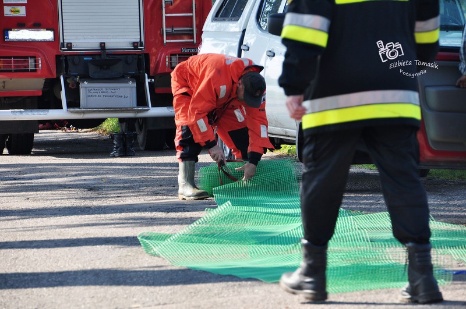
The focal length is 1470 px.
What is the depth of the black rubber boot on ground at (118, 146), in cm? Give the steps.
Endpoints: (117, 132), (117, 157)
Actual size ~ 34.5 cm
Size in pixels = 157 - 132 = 25 px
Depth = focal length * actual size / size in pixels = 1470 * 34.5 / 25 = 2028.6 cm
